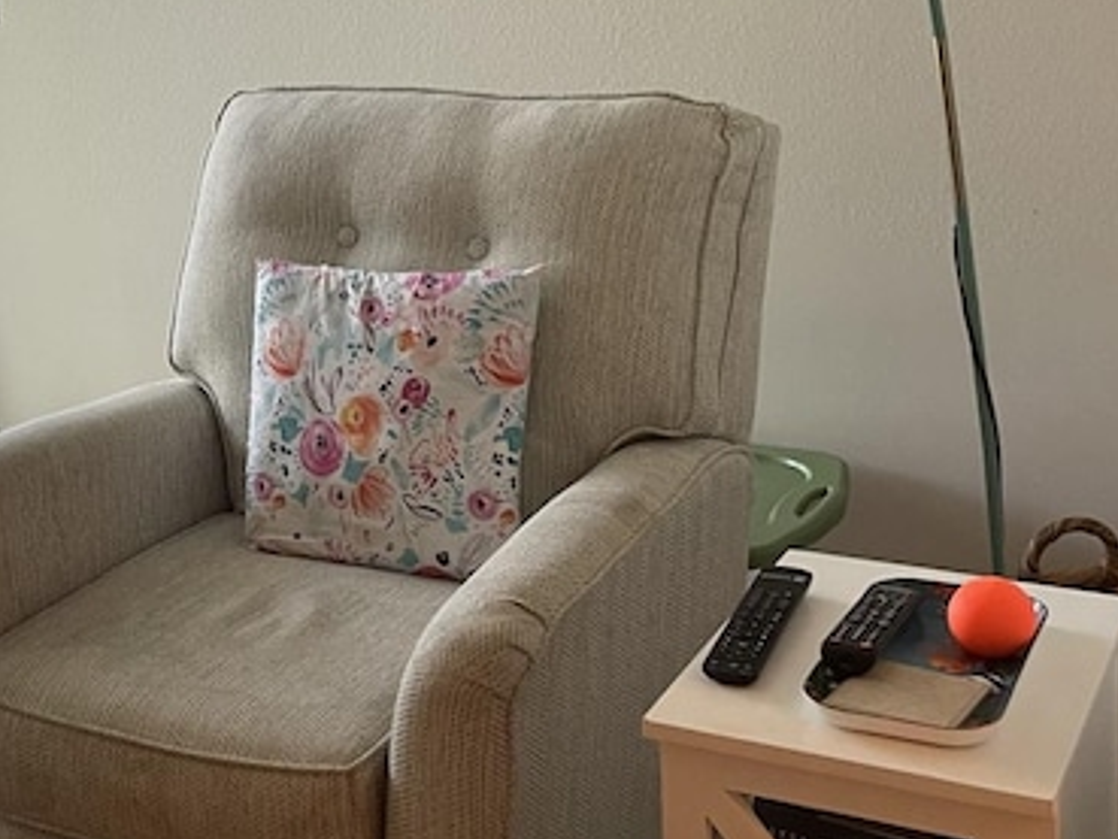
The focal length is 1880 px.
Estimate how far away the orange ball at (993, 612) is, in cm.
164.1
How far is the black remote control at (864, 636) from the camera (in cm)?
165.4
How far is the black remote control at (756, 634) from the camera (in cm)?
171.6
